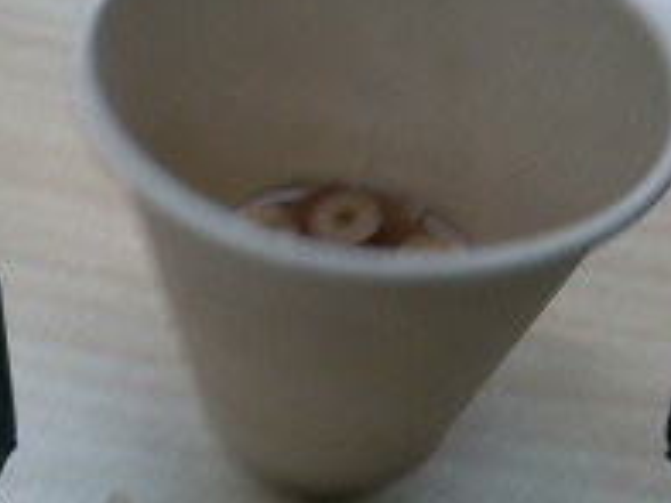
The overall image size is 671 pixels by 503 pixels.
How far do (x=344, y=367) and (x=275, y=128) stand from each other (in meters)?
0.06

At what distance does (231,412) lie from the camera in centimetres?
12.2

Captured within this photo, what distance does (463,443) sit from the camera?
0.489ft

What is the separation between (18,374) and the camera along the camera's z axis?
5.83 inches

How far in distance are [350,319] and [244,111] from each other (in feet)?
0.20

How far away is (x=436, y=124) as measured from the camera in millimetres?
140

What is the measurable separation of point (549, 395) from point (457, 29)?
0.253 ft

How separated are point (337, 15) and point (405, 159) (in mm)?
31

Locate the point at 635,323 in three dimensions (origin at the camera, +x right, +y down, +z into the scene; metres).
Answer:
(0.066, 0.016, 0.171)

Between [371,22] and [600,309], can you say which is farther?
[600,309]

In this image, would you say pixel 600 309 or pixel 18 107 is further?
pixel 18 107

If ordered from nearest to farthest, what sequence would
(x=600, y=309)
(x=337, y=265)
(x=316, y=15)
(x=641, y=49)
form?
(x=337, y=265) → (x=641, y=49) → (x=316, y=15) → (x=600, y=309)

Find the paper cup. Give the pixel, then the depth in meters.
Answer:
(381, 193), 0.150 meters

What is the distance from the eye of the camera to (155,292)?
0.16 metres

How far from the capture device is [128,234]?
0.17 m

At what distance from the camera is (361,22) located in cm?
13.1

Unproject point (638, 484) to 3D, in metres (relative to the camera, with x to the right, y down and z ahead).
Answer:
(0.058, 0.045, 0.147)

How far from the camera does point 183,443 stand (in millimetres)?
143
